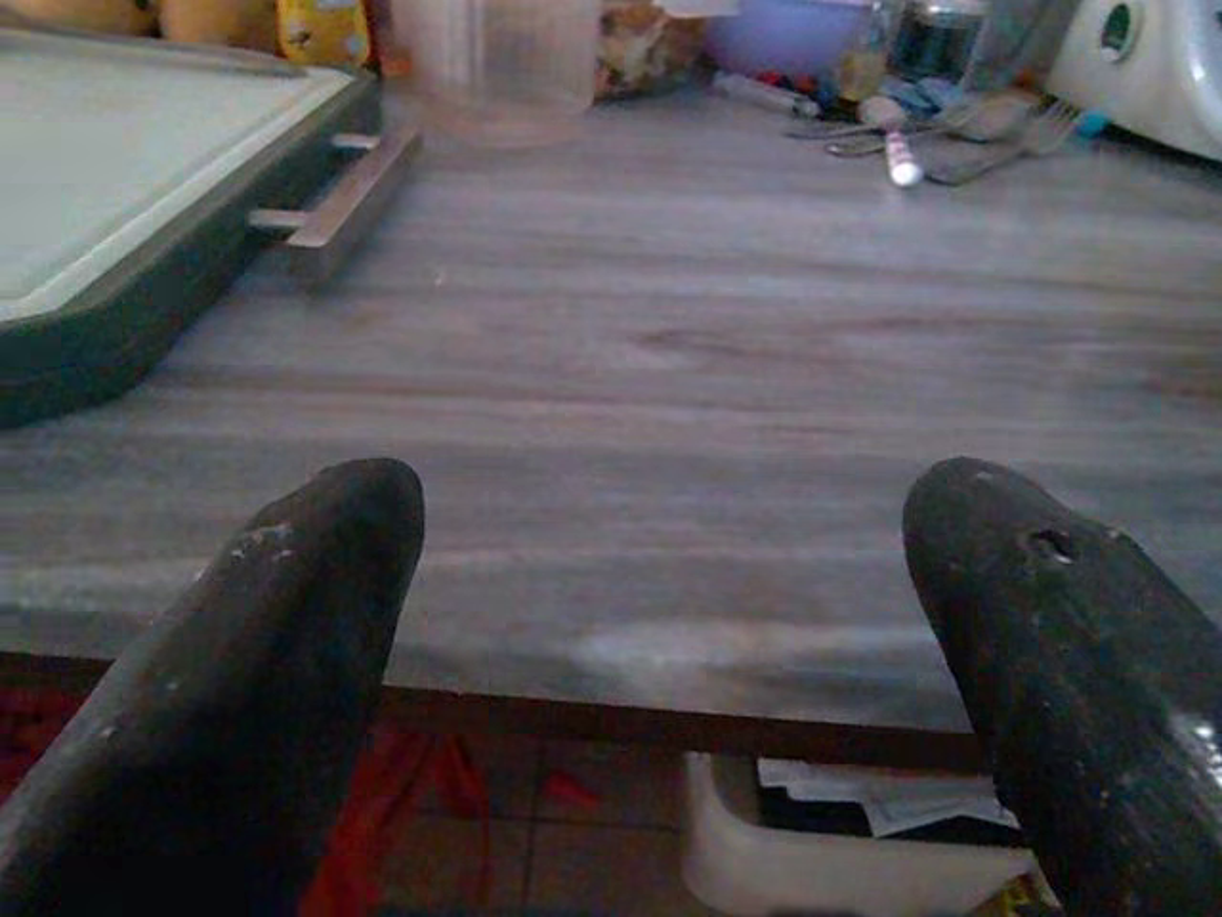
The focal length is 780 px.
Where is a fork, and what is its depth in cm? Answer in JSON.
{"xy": [1051, 128], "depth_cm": 53.0}
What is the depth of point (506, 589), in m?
0.150
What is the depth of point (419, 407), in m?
0.194
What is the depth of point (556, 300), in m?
0.247
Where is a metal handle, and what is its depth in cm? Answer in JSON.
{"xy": [325, 230], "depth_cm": 23.4}
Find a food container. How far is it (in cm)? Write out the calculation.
Position in the image: (503, 67)
Opposite edges: (413, 73), (594, 73)
Apparent size = 594 - 413 = 181 px
True size ≈ 8.9 cm
Distance from the camera = focal length * true size / apparent size = 780 * 8.9 / 181 = 38.4 cm
